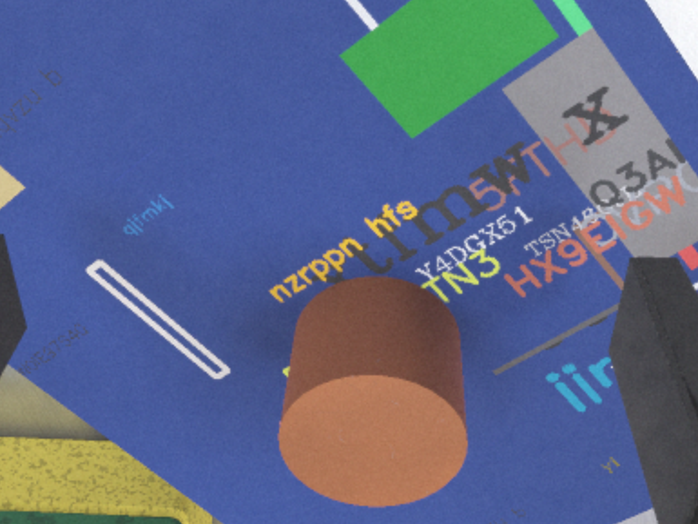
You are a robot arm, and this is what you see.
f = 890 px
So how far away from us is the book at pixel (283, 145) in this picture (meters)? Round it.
About 0.15 meters

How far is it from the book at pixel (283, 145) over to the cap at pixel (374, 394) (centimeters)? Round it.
About 4 centimeters

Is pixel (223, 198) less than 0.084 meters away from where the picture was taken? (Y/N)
N

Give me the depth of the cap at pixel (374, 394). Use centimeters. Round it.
About 14 centimeters

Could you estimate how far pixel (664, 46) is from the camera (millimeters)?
About 134 millimeters

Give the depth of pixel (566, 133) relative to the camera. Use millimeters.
About 143 millimeters

